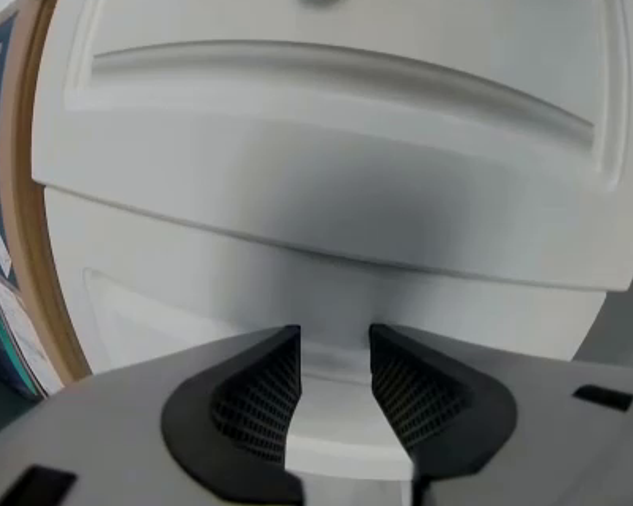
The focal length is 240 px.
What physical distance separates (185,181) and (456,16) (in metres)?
0.12

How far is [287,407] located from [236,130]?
0.377 feet

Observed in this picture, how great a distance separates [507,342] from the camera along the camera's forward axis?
106 millimetres

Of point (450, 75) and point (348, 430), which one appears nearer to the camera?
point (450, 75)

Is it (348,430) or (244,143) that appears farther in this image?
(348,430)

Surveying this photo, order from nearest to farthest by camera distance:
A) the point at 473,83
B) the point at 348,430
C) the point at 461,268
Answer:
1. the point at 473,83
2. the point at 461,268
3. the point at 348,430

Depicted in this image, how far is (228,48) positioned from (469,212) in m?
0.11

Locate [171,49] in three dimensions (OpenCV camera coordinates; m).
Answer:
(-0.060, -0.078, 0.067)

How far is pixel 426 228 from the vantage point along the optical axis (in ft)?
0.26

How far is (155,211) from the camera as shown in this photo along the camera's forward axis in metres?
0.09

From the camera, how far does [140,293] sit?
12.7cm

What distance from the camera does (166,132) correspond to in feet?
0.26

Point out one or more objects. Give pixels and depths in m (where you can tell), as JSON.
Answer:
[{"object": "drawer", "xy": [356, 128], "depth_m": 0.070}, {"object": "brown board", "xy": [22, 209]}]

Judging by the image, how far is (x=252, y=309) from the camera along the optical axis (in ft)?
0.38

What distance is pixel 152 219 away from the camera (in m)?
0.11

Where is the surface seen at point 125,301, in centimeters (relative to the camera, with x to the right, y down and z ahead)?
(-12.1, 3.4, 13.3)

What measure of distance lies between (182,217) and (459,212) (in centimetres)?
10.7

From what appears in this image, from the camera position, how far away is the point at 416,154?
0.07 metres
